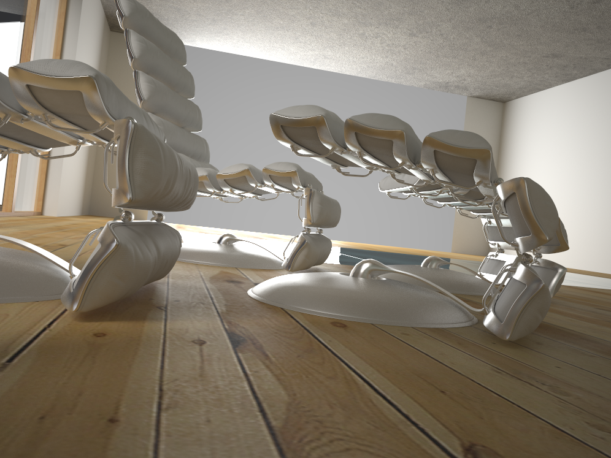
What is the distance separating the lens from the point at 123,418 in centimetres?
45

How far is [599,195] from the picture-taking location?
6.50m

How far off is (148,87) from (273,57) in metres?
5.84

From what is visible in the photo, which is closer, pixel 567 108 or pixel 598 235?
pixel 598 235

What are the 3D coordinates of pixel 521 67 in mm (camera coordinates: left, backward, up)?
(-2719, -6783, 2036)

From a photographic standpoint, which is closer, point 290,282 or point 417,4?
point 290,282

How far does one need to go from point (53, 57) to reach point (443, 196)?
4188mm

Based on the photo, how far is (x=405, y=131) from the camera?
3.38 feet

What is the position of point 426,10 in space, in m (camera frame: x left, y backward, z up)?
(-1.21, -5.38, 2.19)

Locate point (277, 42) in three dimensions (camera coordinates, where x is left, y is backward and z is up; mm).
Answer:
(355, -6850, 2374)

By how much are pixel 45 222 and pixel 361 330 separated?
3372 millimetres

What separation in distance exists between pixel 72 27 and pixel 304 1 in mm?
2268

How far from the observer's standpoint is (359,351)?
803 mm

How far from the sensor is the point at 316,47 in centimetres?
688

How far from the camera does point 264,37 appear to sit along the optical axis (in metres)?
6.72

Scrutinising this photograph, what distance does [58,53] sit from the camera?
5.01 m

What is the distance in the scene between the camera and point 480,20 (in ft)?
18.0

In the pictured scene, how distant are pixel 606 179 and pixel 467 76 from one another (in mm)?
2248

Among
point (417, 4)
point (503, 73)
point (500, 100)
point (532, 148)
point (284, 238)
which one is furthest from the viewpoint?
point (500, 100)

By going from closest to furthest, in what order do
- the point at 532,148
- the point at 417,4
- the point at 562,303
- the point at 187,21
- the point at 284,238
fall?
1. the point at 562,303
2. the point at 417,4
3. the point at 284,238
4. the point at 187,21
5. the point at 532,148

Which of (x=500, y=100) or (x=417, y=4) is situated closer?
(x=417, y=4)

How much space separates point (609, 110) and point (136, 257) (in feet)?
22.9

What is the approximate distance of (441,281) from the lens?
1889mm
